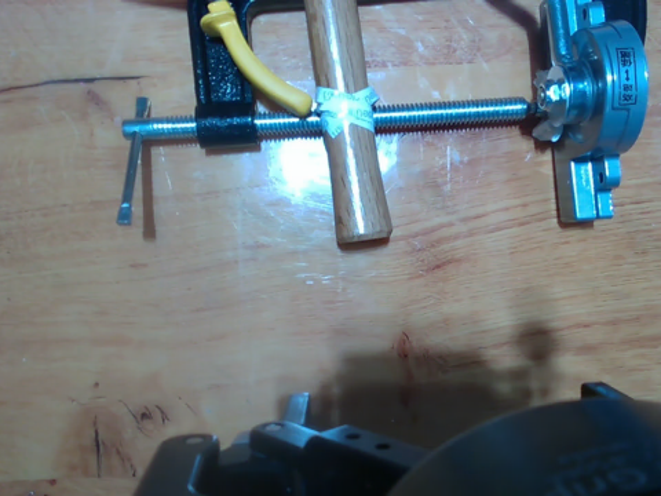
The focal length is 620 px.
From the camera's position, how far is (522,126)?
423 mm

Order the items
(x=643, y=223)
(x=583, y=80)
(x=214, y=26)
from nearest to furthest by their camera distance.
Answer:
(x=583, y=80), (x=214, y=26), (x=643, y=223)

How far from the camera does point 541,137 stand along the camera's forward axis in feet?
1.36

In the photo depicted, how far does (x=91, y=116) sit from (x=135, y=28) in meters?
0.07

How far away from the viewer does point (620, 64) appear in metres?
0.33

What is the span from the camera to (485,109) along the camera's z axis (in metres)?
0.40

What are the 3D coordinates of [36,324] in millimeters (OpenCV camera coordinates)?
(-201, 52, 429)

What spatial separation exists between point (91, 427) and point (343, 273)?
0.666 ft

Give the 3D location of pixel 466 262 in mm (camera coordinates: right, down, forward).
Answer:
(93, 10, 426)

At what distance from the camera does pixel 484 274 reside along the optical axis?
426 mm

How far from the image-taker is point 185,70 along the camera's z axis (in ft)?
1.39

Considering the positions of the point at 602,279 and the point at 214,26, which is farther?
the point at 602,279

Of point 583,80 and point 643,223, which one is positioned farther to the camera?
point 643,223

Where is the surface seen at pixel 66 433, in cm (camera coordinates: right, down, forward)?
(-18.1, 12.7, 43.0)

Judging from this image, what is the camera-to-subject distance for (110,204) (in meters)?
0.43

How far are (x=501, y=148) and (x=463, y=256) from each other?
0.08m

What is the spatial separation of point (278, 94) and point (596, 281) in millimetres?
247

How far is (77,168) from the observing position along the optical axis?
0.43 meters

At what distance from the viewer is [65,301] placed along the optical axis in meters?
0.43

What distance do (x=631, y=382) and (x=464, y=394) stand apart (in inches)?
4.47

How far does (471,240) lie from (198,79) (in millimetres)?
211

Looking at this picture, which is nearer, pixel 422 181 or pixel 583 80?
pixel 583 80

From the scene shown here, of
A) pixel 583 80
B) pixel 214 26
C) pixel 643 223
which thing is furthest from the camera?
pixel 643 223
